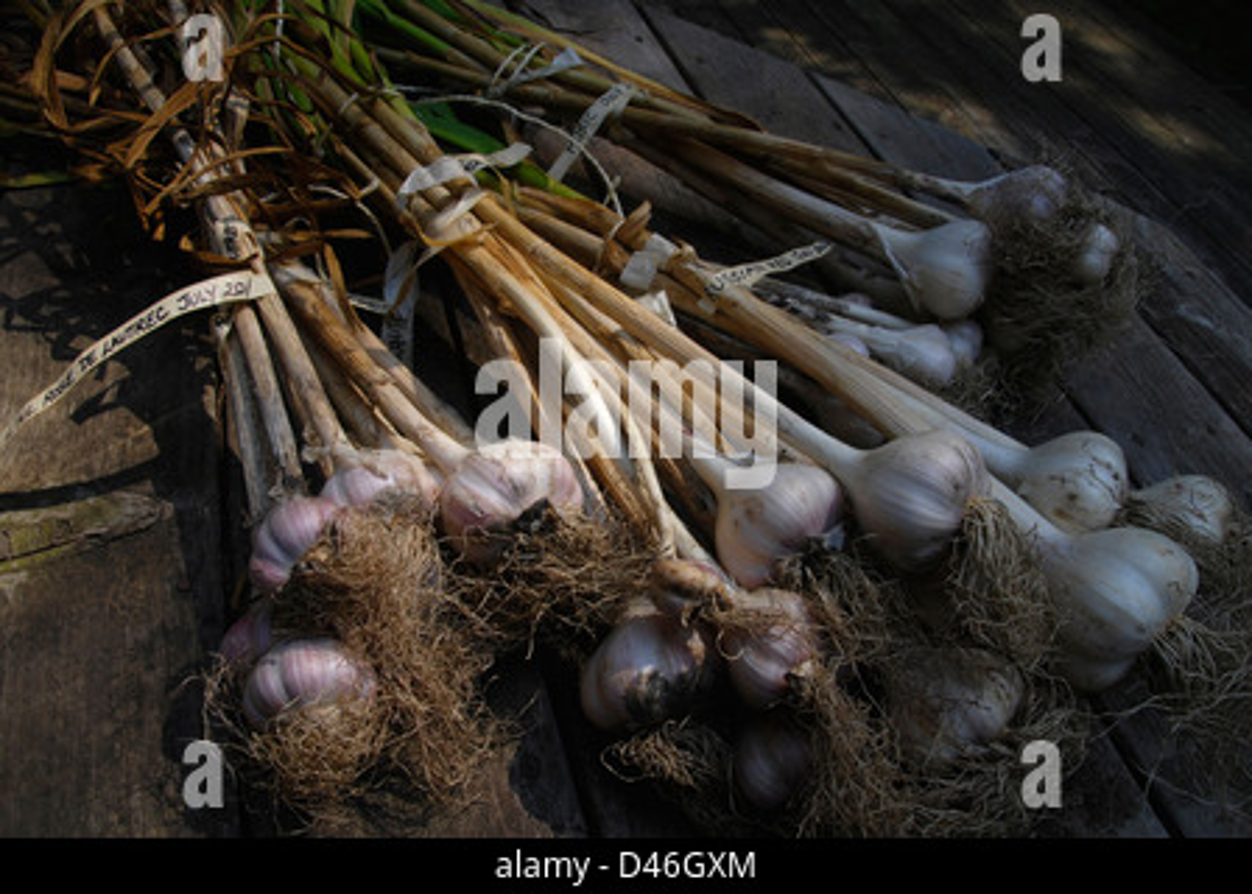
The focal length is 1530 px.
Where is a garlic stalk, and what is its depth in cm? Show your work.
Pixel: (873, 481)
Edges: (487, 213), (957, 526)
Size in the image = √((957 − 487)² + (526 − 213)²) = 565 px
True size ≈ 22.0 cm
Depth = focal length × true size ÷ size in the image = 1530 × 22.0 ÷ 565 = 59.6 cm
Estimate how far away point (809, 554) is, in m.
0.60
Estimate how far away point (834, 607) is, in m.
0.58
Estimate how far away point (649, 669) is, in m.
0.58
